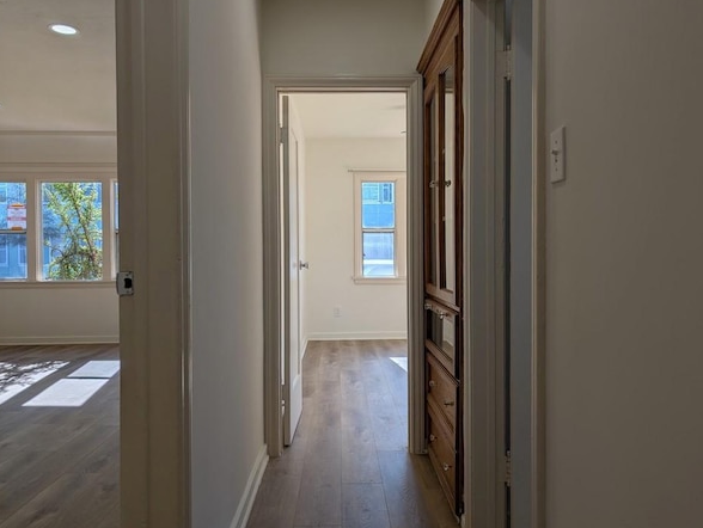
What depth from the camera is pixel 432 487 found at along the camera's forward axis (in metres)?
2.31

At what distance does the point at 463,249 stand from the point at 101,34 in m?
2.78

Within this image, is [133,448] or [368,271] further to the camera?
[368,271]

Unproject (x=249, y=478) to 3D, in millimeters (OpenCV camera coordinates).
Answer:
(-444, 935, 2184)

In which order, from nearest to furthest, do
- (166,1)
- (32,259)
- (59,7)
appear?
(166,1), (59,7), (32,259)

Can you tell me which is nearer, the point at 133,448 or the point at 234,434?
the point at 133,448

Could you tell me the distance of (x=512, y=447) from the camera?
69.7 inches

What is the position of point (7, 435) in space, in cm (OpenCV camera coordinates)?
(-204, 102, 300)

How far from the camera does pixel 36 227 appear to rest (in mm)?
5971

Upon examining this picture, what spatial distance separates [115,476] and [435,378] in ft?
5.39

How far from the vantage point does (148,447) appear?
124 centimetres

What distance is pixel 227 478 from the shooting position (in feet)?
5.84

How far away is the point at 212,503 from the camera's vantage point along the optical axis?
1.55 m

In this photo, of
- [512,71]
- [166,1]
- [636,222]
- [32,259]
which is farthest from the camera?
[32,259]

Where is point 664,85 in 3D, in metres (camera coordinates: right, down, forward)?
(0.46, -0.26, 0.72)

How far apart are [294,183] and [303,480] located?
1.88 metres

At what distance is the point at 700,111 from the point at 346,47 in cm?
228

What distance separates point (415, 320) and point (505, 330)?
3.21 feet

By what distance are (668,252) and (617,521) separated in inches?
19.3

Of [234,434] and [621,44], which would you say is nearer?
[621,44]

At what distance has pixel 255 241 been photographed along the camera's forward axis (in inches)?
96.6

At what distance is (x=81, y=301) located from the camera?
596 centimetres

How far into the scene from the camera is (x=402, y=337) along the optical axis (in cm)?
623
